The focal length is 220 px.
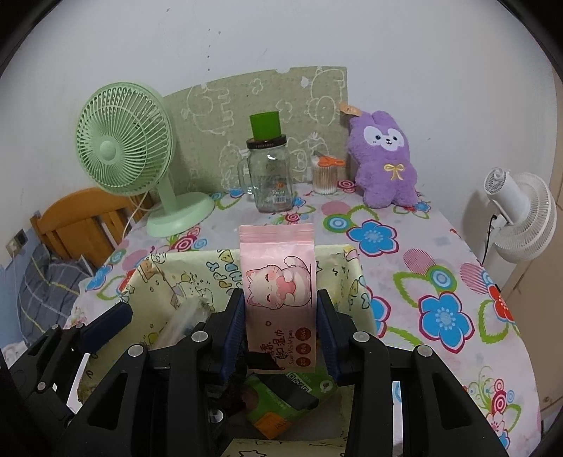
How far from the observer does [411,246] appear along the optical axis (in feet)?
0.956

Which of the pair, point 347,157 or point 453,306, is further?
point 347,157

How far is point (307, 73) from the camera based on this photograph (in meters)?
0.365

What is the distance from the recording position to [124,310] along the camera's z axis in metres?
0.136

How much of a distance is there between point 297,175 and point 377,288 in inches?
14.09

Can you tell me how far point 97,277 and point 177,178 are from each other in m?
0.332

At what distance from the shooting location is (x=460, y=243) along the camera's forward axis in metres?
0.276

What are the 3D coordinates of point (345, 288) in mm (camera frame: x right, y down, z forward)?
(51, 37, 161)

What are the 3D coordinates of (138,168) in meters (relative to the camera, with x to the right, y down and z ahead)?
(-0.230, -0.118, 0.284)

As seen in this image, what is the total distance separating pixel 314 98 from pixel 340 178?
20.3 centimetres

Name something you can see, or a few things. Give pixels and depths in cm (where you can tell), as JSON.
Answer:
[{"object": "white fan", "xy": [517, 214]}, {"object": "yellow cartoon-print fabric bin", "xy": [338, 260], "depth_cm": 16.9}, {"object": "green packet", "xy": [282, 401], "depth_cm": 13.0}, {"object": "purple plush rabbit", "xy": [384, 162], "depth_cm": 35.6}]

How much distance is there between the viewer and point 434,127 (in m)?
0.400

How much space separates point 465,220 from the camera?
553 mm

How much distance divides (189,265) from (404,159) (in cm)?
41.3

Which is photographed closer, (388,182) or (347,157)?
(388,182)

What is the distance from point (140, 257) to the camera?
0.358m

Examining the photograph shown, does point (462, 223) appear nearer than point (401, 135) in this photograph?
No

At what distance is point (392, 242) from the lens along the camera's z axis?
0.304 meters
